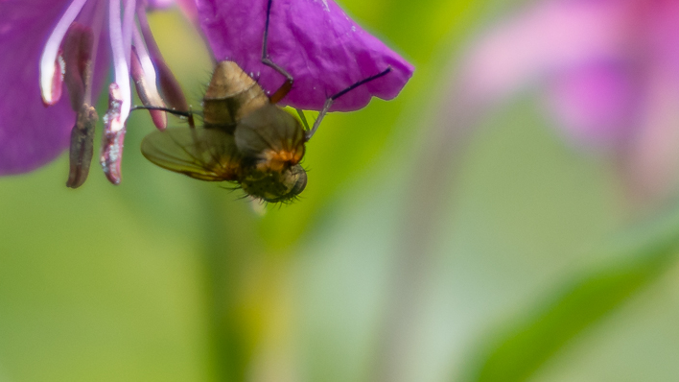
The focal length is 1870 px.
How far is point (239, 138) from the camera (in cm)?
10.0
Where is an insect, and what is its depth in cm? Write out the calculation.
Pixel: (243, 132)
Endpoints: (148, 157), (386, 70)
Size in the image = sqrt((386 - 148)^2 + (157 - 70)^2) = 253 px
Actual size ≈ 1.4 cm
Depth = focal length * actual size / size in the image = 1870 * 1.4 / 253 = 10.3 cm
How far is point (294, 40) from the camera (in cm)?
8.9
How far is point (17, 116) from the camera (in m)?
0.10
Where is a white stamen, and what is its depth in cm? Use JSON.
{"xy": [119, 34], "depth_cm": 9.6}
